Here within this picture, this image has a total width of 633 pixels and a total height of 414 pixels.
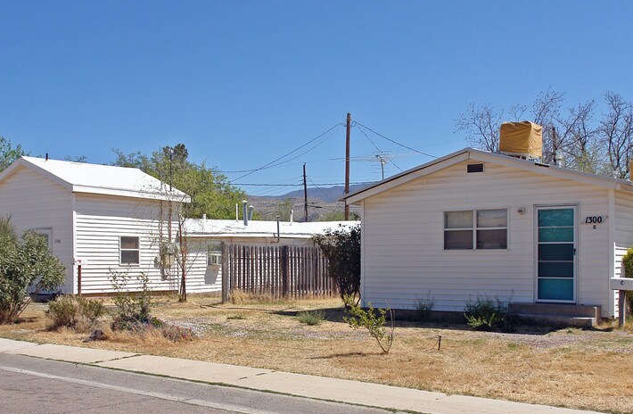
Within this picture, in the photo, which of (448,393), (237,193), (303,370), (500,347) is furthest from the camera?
(237,193)

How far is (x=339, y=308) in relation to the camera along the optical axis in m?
21.5

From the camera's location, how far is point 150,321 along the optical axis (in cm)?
1500

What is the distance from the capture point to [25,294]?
58.6 ft

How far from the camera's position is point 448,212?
1769cm

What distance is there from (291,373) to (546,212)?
26.0 feet

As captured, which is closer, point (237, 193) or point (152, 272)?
point (152, 272)

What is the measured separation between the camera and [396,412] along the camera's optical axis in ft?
27.5

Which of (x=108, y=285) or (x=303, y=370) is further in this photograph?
(x=108, y=285)

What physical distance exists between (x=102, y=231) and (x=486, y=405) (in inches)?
722

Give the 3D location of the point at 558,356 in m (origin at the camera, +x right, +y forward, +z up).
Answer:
(3.75, 11.99, -2.32)

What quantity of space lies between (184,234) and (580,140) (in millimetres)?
25212

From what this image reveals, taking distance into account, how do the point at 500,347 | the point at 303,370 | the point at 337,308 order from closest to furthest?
1. the point at 303,370
2. the point at 500,347
3. the point at 337,308

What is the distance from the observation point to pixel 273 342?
1424 centimetres

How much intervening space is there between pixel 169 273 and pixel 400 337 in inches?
544

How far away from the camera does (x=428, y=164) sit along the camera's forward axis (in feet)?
58.3

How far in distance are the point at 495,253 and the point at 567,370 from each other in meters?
6.41

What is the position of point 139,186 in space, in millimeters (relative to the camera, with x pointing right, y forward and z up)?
(-5894, 25851, 690)

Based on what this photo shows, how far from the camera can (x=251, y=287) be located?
24.9 meters

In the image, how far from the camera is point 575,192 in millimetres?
16000

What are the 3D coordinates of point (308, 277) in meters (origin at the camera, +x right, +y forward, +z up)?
(-0.28, 25.36, -2.33)

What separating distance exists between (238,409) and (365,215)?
1068 centimetres
